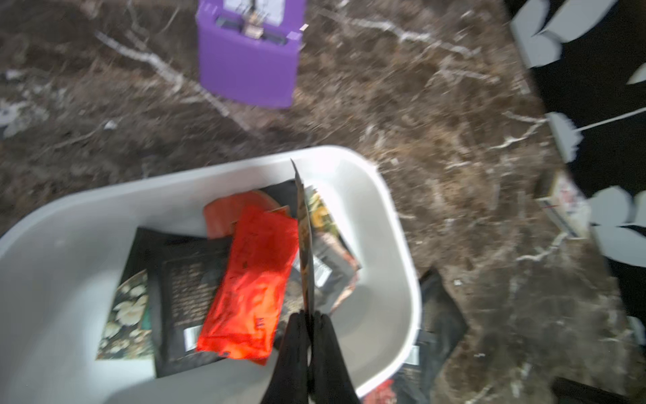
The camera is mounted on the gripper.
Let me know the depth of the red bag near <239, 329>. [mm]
167 millimetres
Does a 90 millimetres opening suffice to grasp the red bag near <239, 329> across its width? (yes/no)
yes
